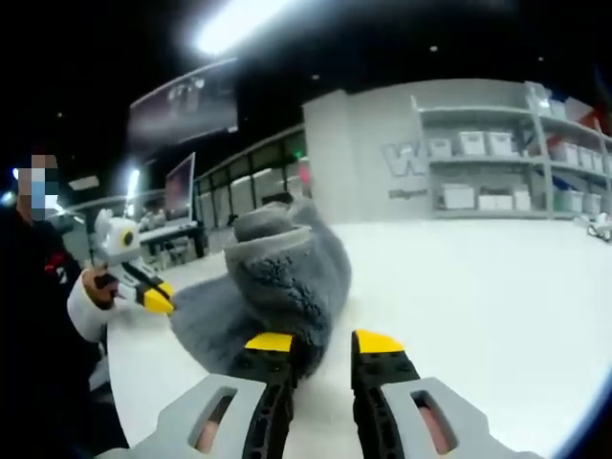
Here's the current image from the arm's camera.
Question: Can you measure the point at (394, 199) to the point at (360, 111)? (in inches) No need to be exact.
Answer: 54 in

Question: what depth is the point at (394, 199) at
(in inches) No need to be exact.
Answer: 101 in

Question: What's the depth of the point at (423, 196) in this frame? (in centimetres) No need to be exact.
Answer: 236 cm

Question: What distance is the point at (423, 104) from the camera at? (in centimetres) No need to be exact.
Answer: 207 cm

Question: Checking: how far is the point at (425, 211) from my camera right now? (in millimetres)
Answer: 2392 mm

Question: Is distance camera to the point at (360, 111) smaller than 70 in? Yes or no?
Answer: no

